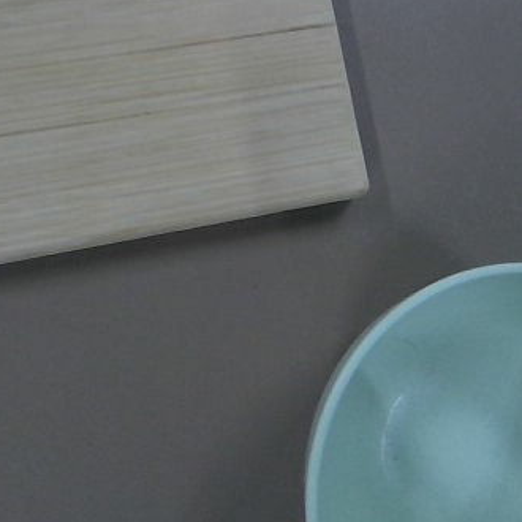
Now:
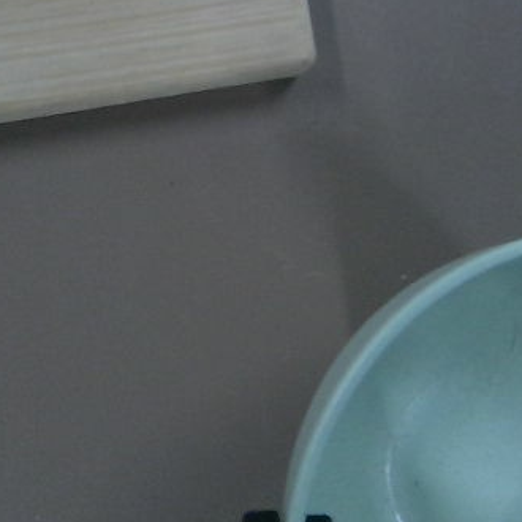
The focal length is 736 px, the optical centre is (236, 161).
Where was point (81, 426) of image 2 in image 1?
[187, 490]
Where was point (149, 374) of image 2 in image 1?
[240, 446]
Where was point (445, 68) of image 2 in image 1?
[470, 192]
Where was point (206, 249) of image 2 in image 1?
[284, 342]
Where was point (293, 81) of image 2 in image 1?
[350, 203]
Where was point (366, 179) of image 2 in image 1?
[410, 283]
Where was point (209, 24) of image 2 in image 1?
[286, 164]
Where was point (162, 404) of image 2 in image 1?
[251, 471]
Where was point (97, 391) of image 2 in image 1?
[199, 461]
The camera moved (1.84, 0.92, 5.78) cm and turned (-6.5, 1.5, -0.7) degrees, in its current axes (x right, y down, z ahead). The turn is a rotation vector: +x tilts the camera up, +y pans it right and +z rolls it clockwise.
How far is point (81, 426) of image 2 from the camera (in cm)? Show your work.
In image 1: (187, 490)
Lens distortion: small
Corrected for the turn = (187, 490) rotated by (6.5, -1.5, 0.7) degrees = (167, 394)
Parallax in x = 167 - 81 = 86 px
Pixels from centre = 167 - 236 = -69 px
Depth = (focal length * move right - pixels from centre * move ahead) / parallax = (736 * 1.84 - (-69) * 5.78) / 86 = (1354.24 - (-398.82)) / 86 = 1753.06 / 86 = 20.4 cm
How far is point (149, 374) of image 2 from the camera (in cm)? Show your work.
In image 1: (240, 446)
Lens distortion: small
Corrected for the turn = (240, 446) rotated by (6.5, -1.5, 0.7) degrees = (218, 354)
Parallax in x = 218 - 149 = 69 px
Pixels from centre = 218 - 236 = -18 px
Depth = (focal length * move right - pixels from centre * move ahead) / parallax = (736 * 1.84 - (-18) * 5.78) / 69 = (1354.24 - (-104.04)) / 69 = 1458.28 / 69 = 21.1 cm
